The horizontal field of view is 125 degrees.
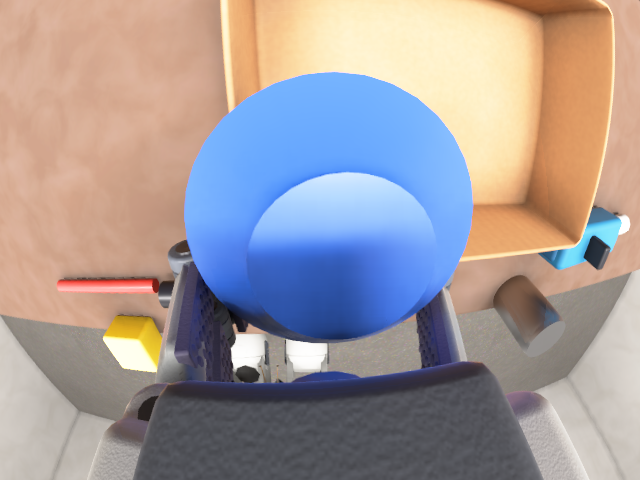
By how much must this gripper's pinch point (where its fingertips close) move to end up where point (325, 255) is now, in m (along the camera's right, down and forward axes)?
(0.003, 0.000, -0.083)

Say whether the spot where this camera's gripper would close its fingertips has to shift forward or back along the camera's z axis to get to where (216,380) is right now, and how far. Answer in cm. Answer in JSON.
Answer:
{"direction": "back", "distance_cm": 5.7}

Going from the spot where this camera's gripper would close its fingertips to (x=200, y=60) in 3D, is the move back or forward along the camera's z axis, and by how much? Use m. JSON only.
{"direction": "forward", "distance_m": 0.049}

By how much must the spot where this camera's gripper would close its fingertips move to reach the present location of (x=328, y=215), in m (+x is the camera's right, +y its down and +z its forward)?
(0.004, -0.007, -0.086)

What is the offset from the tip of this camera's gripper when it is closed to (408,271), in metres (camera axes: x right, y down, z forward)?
(0.019, 0.003, -0.080)

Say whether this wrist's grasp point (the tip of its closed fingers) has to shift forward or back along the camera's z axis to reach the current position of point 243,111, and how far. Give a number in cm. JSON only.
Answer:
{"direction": "back", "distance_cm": 8.1}

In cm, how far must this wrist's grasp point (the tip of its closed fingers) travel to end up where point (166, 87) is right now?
18.2

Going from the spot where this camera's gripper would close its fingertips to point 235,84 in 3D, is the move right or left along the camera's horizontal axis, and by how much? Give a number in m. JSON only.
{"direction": "left", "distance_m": 0.038}

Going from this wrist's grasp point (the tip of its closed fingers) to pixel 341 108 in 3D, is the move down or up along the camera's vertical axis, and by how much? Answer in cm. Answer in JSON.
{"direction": "up", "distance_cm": 2.7}

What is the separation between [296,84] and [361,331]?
51 mm

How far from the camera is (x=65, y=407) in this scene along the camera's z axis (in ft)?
6.308

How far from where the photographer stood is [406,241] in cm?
5.0

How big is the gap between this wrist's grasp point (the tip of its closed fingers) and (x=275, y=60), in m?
0.147

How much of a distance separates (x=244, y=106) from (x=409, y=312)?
0.064m

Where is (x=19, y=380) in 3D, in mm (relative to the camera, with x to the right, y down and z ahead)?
(-2768, 1294, 1426)

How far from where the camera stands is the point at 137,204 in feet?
0.774

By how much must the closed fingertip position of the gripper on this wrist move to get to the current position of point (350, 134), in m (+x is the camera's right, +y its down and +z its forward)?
(0.008, -0.022, -0.083)

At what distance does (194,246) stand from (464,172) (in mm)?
65

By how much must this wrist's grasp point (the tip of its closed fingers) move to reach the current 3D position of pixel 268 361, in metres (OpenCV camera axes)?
(-0.125, 0.298, 0.542)

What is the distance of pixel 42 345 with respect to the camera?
153.8cm
